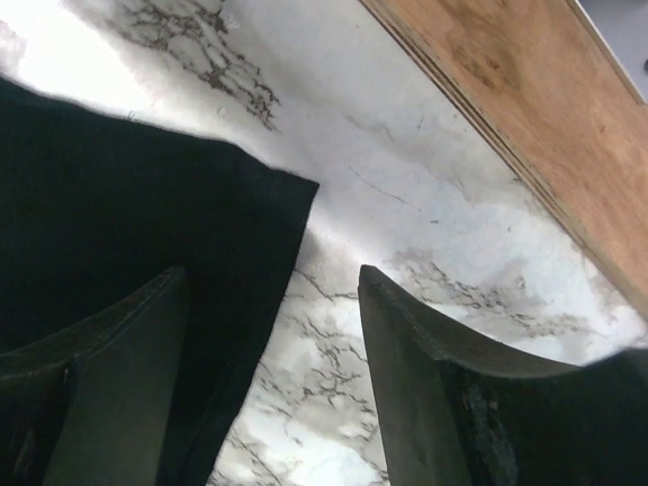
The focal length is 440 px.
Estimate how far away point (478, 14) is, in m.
0.164
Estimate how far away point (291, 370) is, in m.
0.176
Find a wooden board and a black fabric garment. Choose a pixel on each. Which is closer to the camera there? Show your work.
Wooden board: at (482, 16), depth ≈ 16.4 cm
Black fabric garment: at (61, 204), depth ≈ 13.6 cm
Depths: 13.6 < 16.4
Closer: black fabric garment
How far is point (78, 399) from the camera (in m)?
0.071
